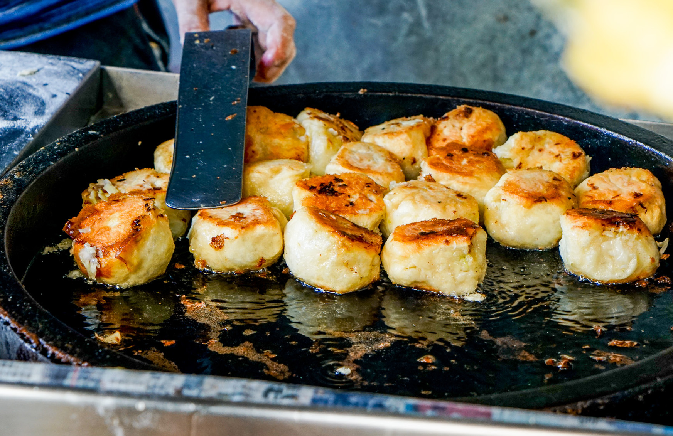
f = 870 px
How wide must the gripper open to fit around the golden browned bun near (x=121, y=239) in m? Just the number.
0.066
Does the golden browned bun near (x=121, y=239) or the metal spatula sit farther from the camera?
metal spatula
